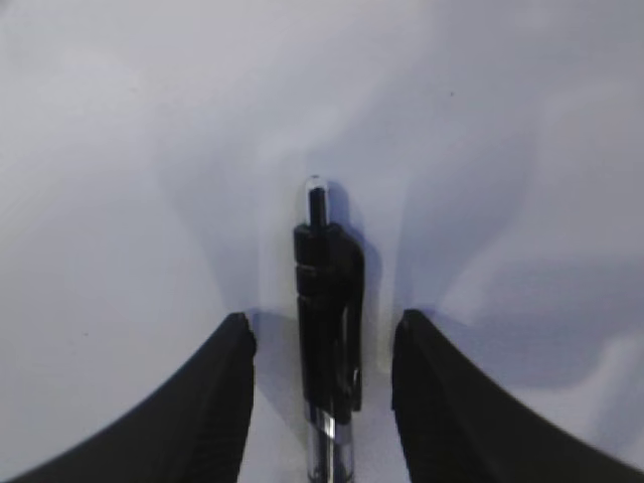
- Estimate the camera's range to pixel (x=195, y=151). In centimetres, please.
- 11.5 centimetres
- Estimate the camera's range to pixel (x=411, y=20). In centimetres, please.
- 10.5 centimetres
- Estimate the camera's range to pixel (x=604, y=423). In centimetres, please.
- 12.5 centimetres
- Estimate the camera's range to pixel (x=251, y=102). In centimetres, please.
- 11.2 centimetres
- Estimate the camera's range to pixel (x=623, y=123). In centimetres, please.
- 10.7 centimetres
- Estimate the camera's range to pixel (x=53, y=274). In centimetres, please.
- 12.6 centimetres
